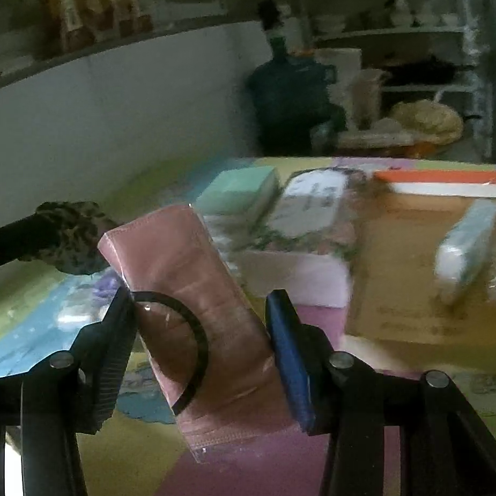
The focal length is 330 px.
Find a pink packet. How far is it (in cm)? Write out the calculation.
Pixel: (165, 253)
Edge pixels: (147, 351), (250, 305)
Span in the image = √((250 − 147)² + (351 − 305)²) = 113 px
Real span ≈ 3.9 cm
Depth = focal length × real span / span in the image = 330 × 3.9 / 113 = 11.4 cm
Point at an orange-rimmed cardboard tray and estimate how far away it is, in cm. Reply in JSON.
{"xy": [398, 326], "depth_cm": 19.5}
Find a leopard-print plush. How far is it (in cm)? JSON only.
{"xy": [82, 222], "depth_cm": 16.7}
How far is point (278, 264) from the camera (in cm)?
23.5
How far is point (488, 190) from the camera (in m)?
0.264
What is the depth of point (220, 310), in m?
0.108
